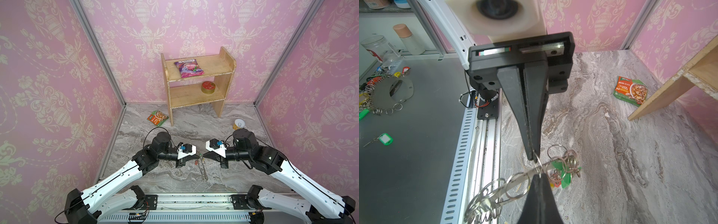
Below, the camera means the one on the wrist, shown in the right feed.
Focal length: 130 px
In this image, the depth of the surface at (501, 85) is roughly 0.111 m.
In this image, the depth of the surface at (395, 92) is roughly 0.490 m.
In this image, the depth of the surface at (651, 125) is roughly 0.454 m.
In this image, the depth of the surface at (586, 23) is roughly 0.646 m.
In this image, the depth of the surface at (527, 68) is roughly 0.108 m.
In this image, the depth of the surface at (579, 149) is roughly 0.397 m.
